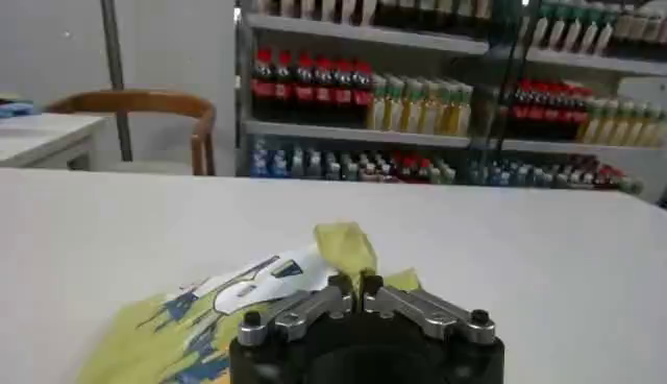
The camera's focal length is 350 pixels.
Prompt: What's the z-distance of the point at (182, 95) from the camera?
(A) 74 centimetres
(B) 145 centimetres
Response: (B)

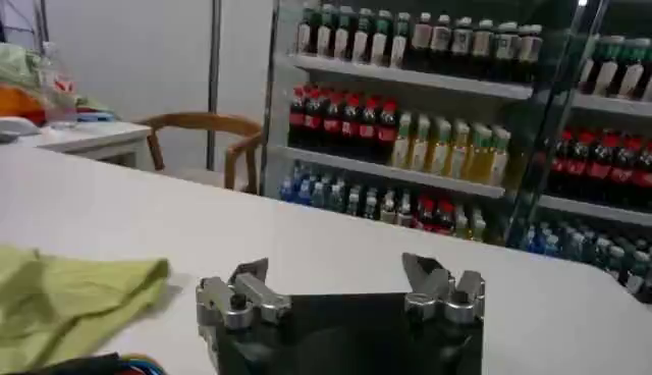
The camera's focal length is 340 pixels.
Prompt: What's the z-distance of the point at (134, 250) from the camera?
(A) 43 centimetres
(B) 90 centimetres
Response: (A)

